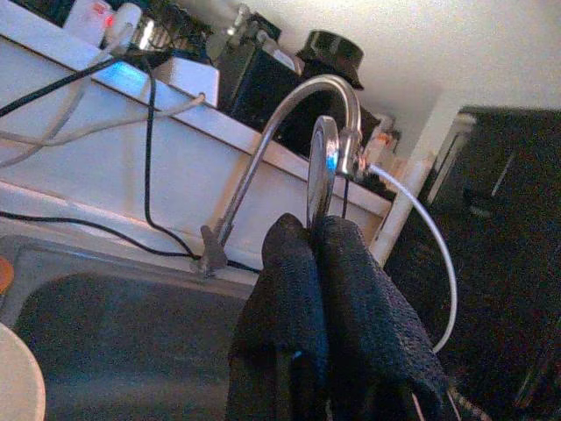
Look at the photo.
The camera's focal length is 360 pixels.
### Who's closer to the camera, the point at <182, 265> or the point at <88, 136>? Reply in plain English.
The closer one is the point at <88, 136>.

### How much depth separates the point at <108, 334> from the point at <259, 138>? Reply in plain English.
The point at <259, 138> is farther by 10.6 centimetres.

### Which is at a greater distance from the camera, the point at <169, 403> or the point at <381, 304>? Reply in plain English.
Looks like the point at <169, 403>.

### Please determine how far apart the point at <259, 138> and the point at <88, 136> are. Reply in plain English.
About 23.5 centimetres apart.

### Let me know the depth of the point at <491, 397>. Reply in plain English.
I'd say 46.6 centimetres.

